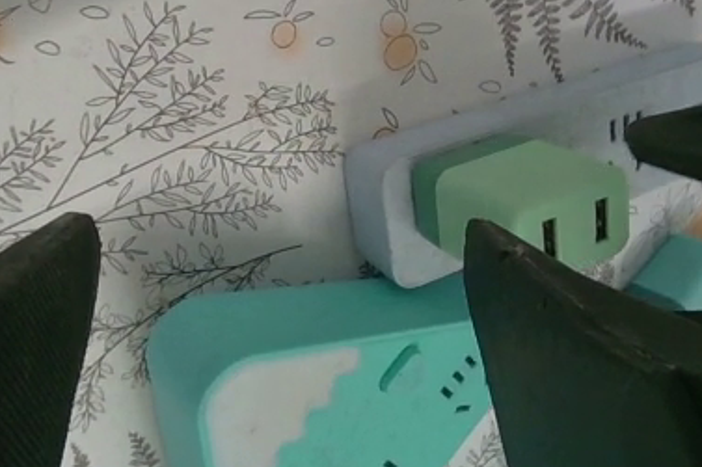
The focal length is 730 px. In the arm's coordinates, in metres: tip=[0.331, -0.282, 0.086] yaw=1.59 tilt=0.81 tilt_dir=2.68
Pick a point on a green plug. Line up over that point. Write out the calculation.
Green plug: pixel (563, 201)
Spot straight below the gripper: (170, 165)
Gap right in the image ≈ 0.080 m
Gap up in the image ≈ -0.004 m
Image right, in the arm's axes = (cos(yaw), sin(yaw)) = (cos(1.59), sin(1.59)) = (-0.019, 1.000)
Image up, in the arm's axes = (-sin(yaw), cos(yaw)) = (-1.000, -0.019)
Move = gap right * image right + gap up * image up = 0.080 * (-0.019, 1.000) + (-0.004) * (-1.000, -0.019) = (0.002, 0.080) m
Goal = tip + move = (0.331, -0.282) + (0.002, 0.080) = (0.333, -0.202) m
Length of the move = sqrt(0.002^2 + 0.080^2) = 0.080 m
Lined up already (within 0.02 m)? 0.080 >= 0.02, so no
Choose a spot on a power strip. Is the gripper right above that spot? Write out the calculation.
Power strip: pixel (583, 114)
Spot straight below the gripper: (170, 165)
Gap right in the image ≈ 0.134 m
Gap up in the image ≈ 0.010 m
Image right, in the arm's axes = (cos(yaw), sin(yaw)) = (cos(1.59), sin(1.59)) = (-0.019, 1.000)
Image up, in the arm's axes = (-sin(yaw), cos(yaw)) = (-1.000, -0.019)
Move = gap right * image right + gap up * image up = 0.134 * (-0.019, 1.000) + 0.010 * (-1.000, -0.019) = (-0.013, 0.134) m
Goal = tip + move = (0.331, -0.282) + (-0.013, 0.134) = (0.318, -0.148) m
Length of the move = sqrt((-0.013)^2 + 0.134^2) = 0.135 m
Lined up (within 0.02 m)? 0.135 >= 0.02, so no
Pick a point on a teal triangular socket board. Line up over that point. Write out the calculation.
Teal triangular socket board: pixel (313, 406)
Spot straight below the gripper: (170, 165)
Gap right in the image ≈ 0.027 m
Gap up in the image ≈ -0.063 m
Image right, in the arm's axes = (cos(yaw), sin(yaw)) = (cos(1.59), sin(1.59)) = (-0.019, 1.000)
Image up, in the arm's axes = (-sin(yaw), cos(yaw)) = (-1.000, -0.019)
Move = gap right * image right + gap up * image up = 0.027 * (-0.019, 1.000) + (-0.063) * (-1.000, -0.019) = (0.062, 0.028) m
Goal = tip + move = (0.331, -0.282) + (0.062, 0.028) = (0.393, -0.254) m
Length of the move = sqrt(0.062^2 + 0.028^2) = 0.068 m
Lined up already (within 0.02 m)? 0.068 >= 0.02, so no
